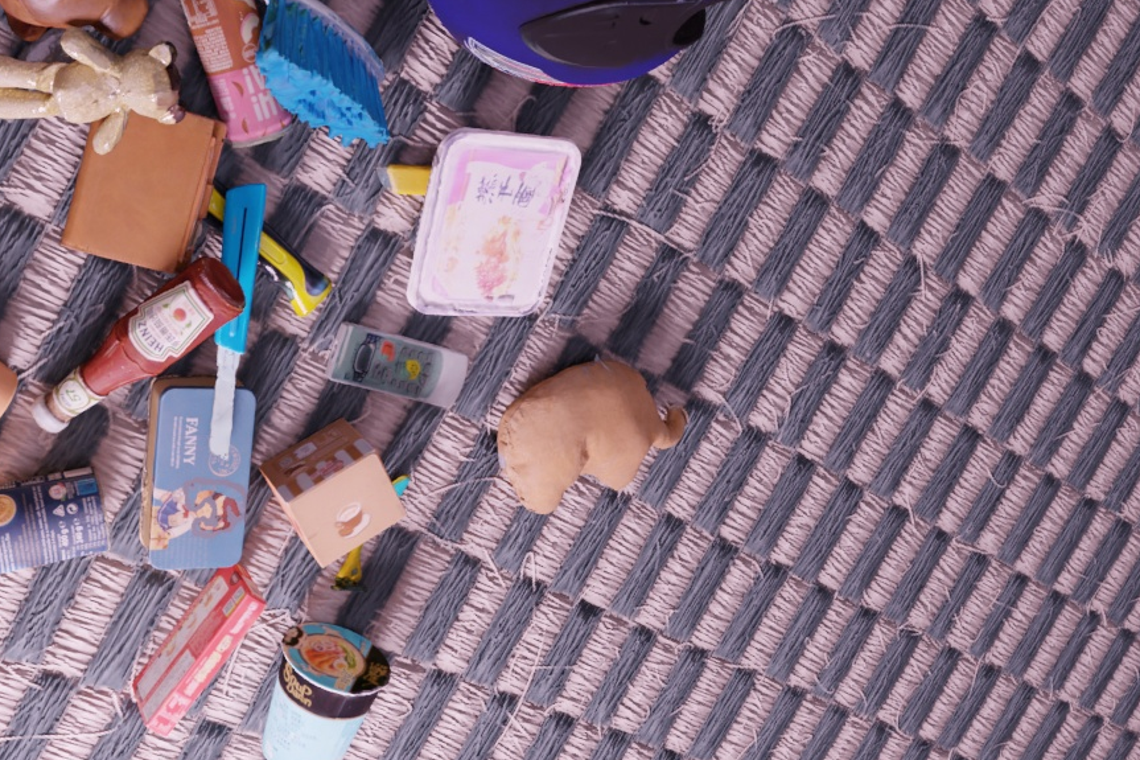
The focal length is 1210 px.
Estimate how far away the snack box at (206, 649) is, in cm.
111.3
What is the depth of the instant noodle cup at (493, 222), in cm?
109.3
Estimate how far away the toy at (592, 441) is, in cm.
121.0
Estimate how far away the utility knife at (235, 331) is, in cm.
102.3
